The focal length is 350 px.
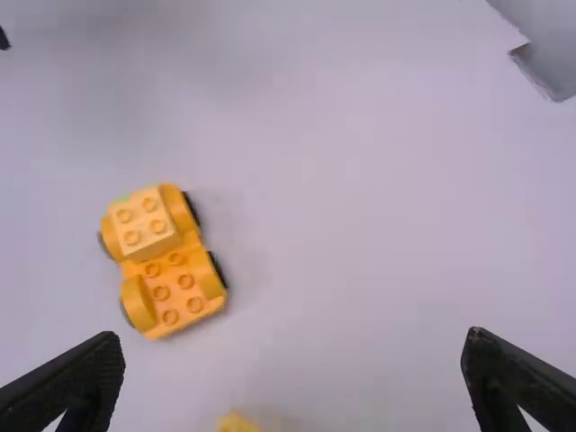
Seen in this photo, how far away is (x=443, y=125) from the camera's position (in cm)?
28.8

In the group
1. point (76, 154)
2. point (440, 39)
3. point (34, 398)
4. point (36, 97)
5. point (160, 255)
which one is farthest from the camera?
point (440, 39)

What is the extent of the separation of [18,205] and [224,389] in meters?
0.203

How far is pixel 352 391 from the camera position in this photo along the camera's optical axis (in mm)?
212

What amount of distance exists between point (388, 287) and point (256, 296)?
89mm

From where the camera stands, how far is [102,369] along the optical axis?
85 mm

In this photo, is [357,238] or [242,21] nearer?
[357,238]

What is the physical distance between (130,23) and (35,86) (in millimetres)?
103

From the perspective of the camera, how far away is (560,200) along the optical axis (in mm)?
263

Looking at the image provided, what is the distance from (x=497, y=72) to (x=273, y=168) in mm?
222

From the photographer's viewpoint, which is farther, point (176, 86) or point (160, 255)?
point (176, 86)

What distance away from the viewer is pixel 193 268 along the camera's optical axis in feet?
0.685

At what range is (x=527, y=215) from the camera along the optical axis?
0.844 ft

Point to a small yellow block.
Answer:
(238, 424)

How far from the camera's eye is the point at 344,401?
0.690ft

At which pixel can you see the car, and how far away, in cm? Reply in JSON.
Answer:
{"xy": [161, 261], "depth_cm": 22.0}

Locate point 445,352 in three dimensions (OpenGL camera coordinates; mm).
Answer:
(98, -83, -221)

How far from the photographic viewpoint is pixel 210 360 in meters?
0.219

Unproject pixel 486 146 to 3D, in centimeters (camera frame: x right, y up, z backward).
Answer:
(15.8, 5.9, -28.1)
